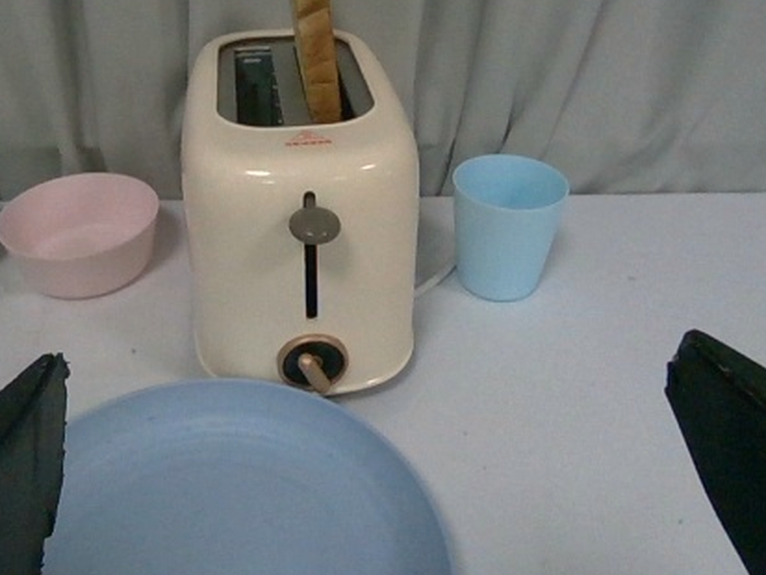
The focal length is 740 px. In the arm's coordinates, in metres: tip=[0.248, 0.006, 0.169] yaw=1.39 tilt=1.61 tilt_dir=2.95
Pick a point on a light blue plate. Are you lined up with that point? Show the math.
Light blue plate: at (227, 503)
Going straight down, the gripper lands: below the image
Gap right in the image ≈ -0.041 m
Gap up in the image ≈ 0.179 m
Image right, in the arm's axes = (cos(yaw), sin(yaw)) = (cos(1.39), sin(1.39)) = (0.180, 0.984)
Image up, in the arm's axes = (-sin(yaw), cos(yaw)) = (-0.984, 0.180)
Move = gap right × image right + gap up × image up = -0.041 × (0.180, 0.984) + 0.179 × (-0.984, 0.180) = (-0.184, -0.008) m
Target = tip + move = (0.248, 0.006) + (-0.184, -0.008) = (0.064, -0.002) m
Length of the move = √((-0.184)² + (-0.008)²) = 0.184 m
Lined up (within 0.02 m)? 0.184 ≥ 0.02, so no
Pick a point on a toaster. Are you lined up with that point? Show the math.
Toaster: at (301, 210)
Going straight down, the gripper lands: below the image
Gap right in the image ≈ 0.000 m
Gap up in the image ≈ 0.235 m
Image right, in the arm's axes = (cos(yaw), sin(yaw)) = (cos(1.39), sin(1.39)) = (0.180, 0.984)
Image up, in the arm's axes = (-sin(yaw), cos(yaw)) = (-0.984, 0.180)
Move = gap right × image right + gap up × image up = 0.000 × (0.180, 0.984) + 0.235 × (-0.984, 0.180) = (-0.231, 0.042) m
Target = tip + move = (0.248, 0.006) + (-0.231, 0.042) = (0.017, 0.048) m
Length of the move = √((-0.231)² + 0.042²) = 0.235 m
Lined up (within 0.02 m)? 0.235 ≥ 0.02, so no
